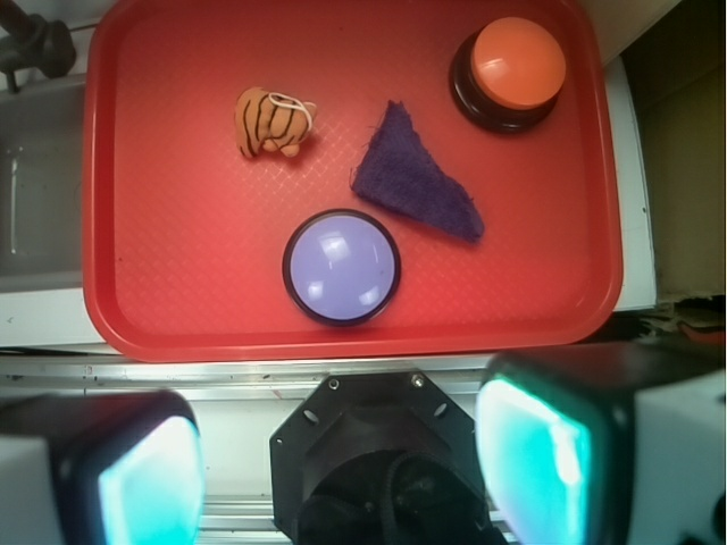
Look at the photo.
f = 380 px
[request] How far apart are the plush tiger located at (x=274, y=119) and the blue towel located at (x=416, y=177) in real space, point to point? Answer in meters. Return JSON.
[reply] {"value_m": 0.114}
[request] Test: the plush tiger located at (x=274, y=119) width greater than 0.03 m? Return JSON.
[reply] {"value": true}
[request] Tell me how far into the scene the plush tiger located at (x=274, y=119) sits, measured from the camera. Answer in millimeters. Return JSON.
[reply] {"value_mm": 272}
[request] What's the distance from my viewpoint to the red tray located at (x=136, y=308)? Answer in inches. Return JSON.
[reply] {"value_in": 11.5}
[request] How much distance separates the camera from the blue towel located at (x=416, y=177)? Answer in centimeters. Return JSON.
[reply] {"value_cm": 28.4}
